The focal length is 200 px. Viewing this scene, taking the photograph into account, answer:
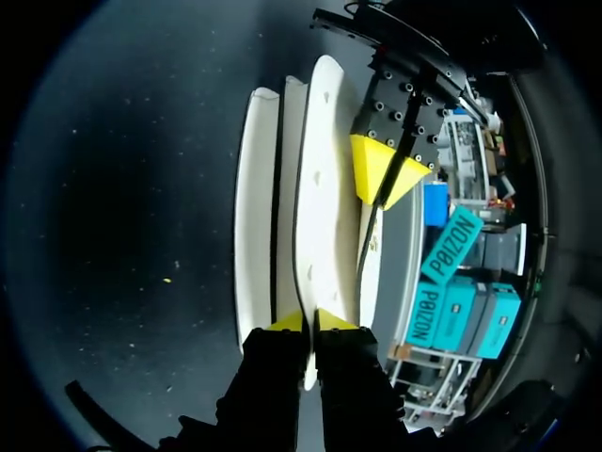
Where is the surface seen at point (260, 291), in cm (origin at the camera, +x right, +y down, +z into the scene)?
(-3.4, 3.7, 12.5)

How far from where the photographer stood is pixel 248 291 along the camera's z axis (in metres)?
0.12

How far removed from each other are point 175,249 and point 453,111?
319.5cm

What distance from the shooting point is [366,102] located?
9.4 cm

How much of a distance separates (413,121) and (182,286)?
16.6 centimetres

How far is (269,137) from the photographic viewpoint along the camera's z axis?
0.12 metres

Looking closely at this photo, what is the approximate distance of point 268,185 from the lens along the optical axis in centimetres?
12.6

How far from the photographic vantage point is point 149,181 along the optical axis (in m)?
0.07

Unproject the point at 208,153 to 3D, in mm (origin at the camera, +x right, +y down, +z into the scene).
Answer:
(-58, -45, 95)

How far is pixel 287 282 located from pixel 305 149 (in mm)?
78

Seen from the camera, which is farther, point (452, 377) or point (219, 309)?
point (452, 377)

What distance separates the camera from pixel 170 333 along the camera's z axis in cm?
8.0

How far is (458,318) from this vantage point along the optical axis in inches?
27.91

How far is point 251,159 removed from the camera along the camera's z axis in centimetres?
11.6

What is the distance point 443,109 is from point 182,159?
16.3 cm

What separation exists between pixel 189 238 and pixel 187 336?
5.8cm

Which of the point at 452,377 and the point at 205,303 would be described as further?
the point at 452,377

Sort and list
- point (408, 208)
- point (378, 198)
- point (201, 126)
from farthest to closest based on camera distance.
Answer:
point (408, 208) → point (378, 198) → point (201, 126)

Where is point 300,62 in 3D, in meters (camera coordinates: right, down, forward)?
(-0.010, -0.166, 0.140)

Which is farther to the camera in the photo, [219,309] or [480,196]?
[480,196]

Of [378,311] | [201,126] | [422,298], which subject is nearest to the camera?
[201,126]

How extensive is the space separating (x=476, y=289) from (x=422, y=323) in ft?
1.06

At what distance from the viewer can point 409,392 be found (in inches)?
91.82
